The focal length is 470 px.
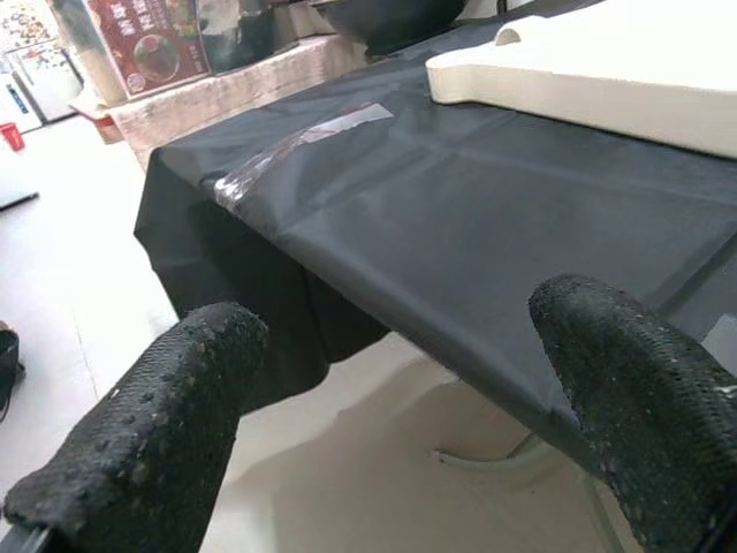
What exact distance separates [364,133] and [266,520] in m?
0.73

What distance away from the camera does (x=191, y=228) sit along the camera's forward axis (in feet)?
1.95

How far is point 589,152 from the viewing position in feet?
0.89

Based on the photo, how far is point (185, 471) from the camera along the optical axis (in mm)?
67

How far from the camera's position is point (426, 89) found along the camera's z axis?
46.0cm

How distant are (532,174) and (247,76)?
92.3 cm

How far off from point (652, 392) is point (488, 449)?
0.85m

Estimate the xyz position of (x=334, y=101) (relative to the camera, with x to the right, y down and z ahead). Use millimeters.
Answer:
(-39, -185, 504)

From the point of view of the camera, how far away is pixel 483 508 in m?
0.78

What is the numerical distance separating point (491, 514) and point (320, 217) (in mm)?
688

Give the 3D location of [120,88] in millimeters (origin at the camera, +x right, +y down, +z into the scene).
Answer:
(-504, -375, 946)

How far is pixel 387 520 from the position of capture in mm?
791

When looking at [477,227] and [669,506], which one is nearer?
[669,506]

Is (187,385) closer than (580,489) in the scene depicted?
Yes

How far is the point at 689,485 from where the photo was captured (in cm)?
6.1

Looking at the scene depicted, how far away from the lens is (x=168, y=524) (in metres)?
0.06

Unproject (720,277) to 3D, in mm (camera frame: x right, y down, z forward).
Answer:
(128, 1, 172)

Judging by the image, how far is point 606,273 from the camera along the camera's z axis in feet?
0.61

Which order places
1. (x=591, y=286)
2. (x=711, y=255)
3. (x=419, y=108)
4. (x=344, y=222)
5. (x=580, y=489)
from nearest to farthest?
(x=591, y=286)
(x=711, y=255)
(x=344, y=222)
(x=419, y=108)
(x=580, y=489)

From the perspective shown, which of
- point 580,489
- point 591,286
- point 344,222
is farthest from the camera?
point 580,489

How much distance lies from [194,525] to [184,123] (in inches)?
41.23

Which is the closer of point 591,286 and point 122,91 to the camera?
point 591,286

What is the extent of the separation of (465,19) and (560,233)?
35.42 inches
